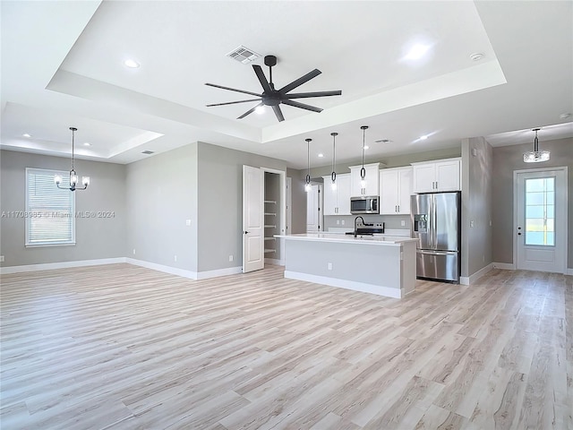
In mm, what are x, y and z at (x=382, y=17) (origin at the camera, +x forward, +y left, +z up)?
(2557, -824, 1690)

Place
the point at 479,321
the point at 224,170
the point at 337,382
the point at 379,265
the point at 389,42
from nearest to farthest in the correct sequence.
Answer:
the point at 337,382
the point at 389,42
the point at 479,321
the point at 379,265
the point at 224,170

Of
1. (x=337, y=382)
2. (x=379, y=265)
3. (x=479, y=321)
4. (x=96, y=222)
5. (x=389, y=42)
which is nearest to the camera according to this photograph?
(x=337, y=382)

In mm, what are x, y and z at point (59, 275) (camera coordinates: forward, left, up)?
(6473, 4920, -1310)

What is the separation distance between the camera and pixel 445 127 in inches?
194

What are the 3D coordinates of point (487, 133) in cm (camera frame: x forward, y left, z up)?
(523, -352, 142)

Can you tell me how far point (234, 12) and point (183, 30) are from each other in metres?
0.56

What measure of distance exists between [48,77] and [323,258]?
460cm

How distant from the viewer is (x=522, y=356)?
267 cm

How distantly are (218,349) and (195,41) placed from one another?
2.97 m

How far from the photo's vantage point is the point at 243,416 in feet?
6.13

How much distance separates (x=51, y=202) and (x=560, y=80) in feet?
31.7

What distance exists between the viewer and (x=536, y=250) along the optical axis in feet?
22.5

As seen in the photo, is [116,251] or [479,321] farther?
[116,251]

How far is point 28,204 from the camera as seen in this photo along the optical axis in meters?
6.99

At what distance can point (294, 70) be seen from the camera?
3480 mm

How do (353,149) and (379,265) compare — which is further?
(353,149)

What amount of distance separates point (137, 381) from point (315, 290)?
3211 millimetres

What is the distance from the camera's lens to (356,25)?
2670mm

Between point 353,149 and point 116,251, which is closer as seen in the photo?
point 353,149

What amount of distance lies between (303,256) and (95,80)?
4.29 m

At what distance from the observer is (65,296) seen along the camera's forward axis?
468 cm

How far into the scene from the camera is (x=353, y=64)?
11.1 feet
